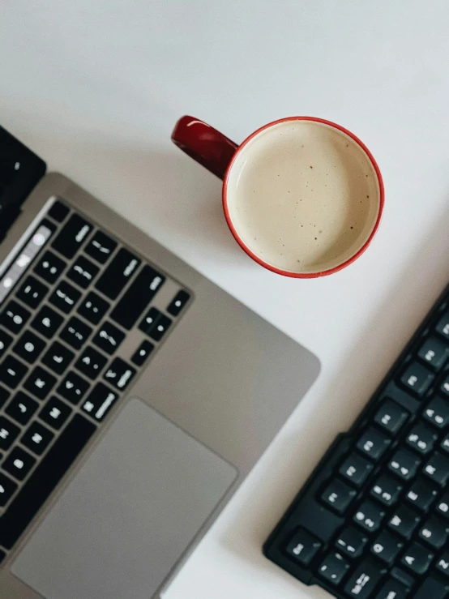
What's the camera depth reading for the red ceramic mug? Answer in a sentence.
The distance between the camera and the red ceramic mug comes out to 45.5 cm.

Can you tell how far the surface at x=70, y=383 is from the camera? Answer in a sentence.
The surface at x=70, y=383 is at a depth of 46.4 cm.

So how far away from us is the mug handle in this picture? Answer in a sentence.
Seen from the camera, the mug handle lies at a depth of 44.5 cm.

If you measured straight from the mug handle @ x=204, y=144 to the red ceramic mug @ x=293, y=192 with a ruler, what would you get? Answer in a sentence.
A straight line from the mug handle @ x=204, y=144 to the red ceramic mug @ x=293, y=192 would be 5.4 cm long.

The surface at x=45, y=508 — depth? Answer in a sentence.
The camera is separated from the surface at x=45, y=508 by 46.9 cm.

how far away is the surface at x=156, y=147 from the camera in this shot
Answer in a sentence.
Seen from the camera, the surface at x=156, y=147 lies at a depth of 50.0 cm.

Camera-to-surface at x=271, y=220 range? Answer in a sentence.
The surface at x=271, y=220 has a depth from the camera of 45.8 cm.

